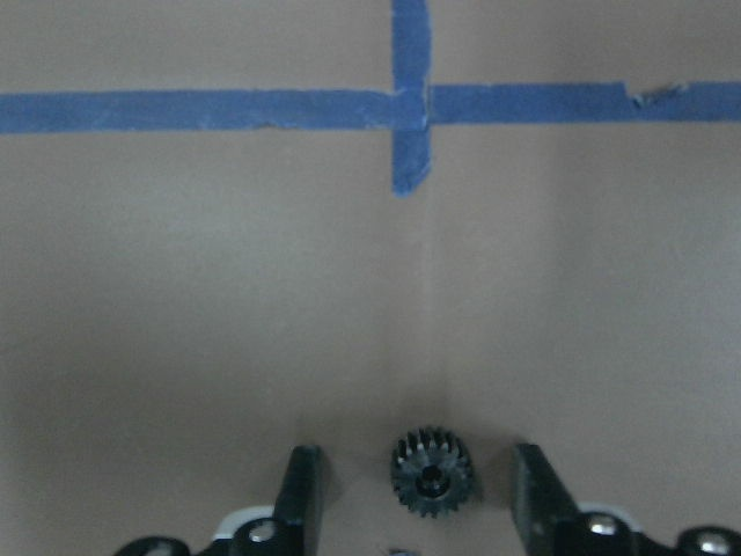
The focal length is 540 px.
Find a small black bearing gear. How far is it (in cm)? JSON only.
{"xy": [431, 462], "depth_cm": 14.3}
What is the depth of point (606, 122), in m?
0.139
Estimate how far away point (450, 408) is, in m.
0.149
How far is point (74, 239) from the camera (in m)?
0.141
